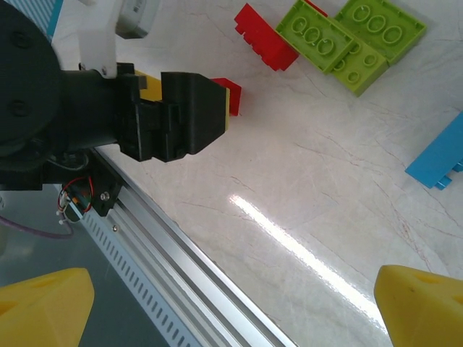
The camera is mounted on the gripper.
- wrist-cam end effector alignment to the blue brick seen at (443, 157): right by 13.5 centimetres, up by 0.3 centimetres
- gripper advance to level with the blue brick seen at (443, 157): 9.9 centimetres
